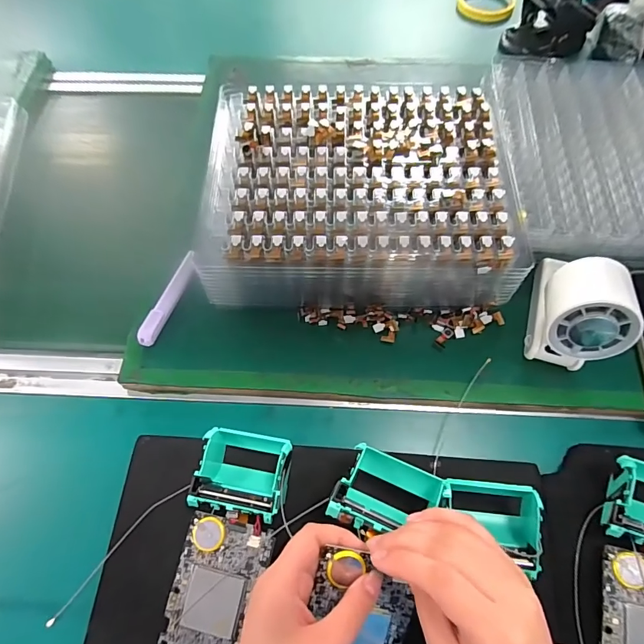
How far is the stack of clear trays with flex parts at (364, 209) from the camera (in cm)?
39.7
